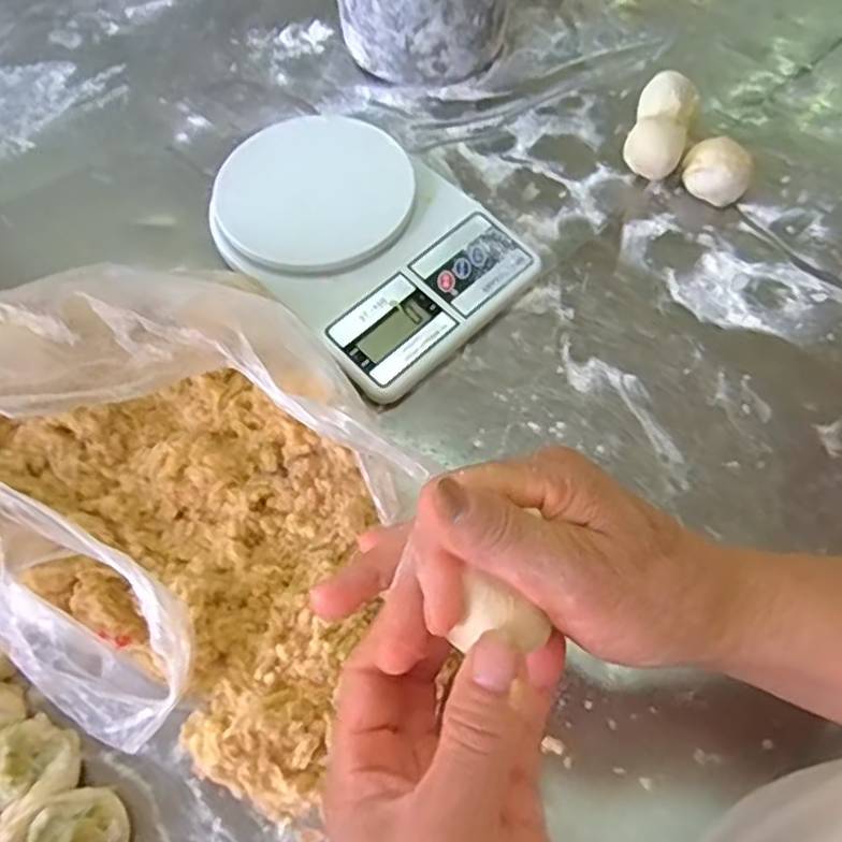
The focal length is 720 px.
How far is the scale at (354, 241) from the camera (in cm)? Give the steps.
Endpoints: (251, 136), (468, 340)
Real span ≈ 20.3 cm
Span in pixels = √((468 − 251)² + (340 − 136)²) = 298 px
Distance = focal length × real span / span in pixels = 720 × 20.3 / 298 = 49.0 cm
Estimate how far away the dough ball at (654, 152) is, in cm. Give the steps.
Endpoints: (656, 116), (656, 181)
Real span ≈ 4.7 cm
Span in pixels = 181 − 116 = 65 px
Distance = focal length × real span / span in pixels = 720 × 4.7 / 65 = 52.1 cm
